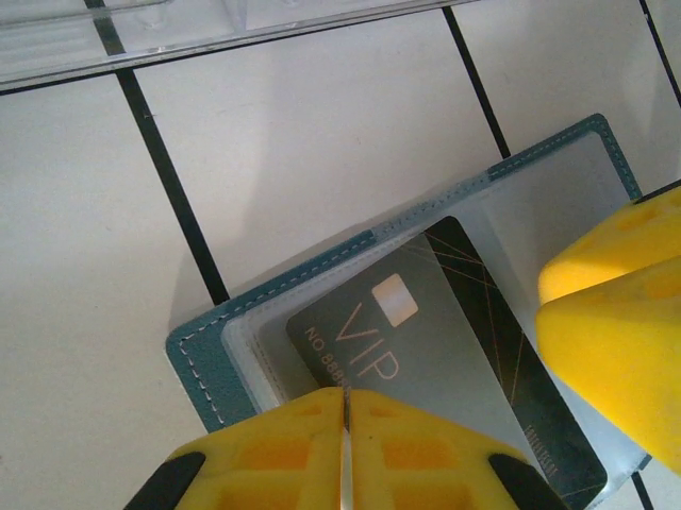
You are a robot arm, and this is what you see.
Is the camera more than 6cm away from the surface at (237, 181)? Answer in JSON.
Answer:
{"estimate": true}
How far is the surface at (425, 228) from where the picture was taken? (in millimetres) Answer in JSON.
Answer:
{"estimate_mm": 109}
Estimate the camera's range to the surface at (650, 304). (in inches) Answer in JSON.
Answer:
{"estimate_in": 2.8}
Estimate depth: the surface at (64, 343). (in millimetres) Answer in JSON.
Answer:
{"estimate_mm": 88}
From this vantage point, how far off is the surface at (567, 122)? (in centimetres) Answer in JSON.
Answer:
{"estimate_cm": 14.8}
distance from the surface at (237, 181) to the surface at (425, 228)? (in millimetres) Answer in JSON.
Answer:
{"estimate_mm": 49}
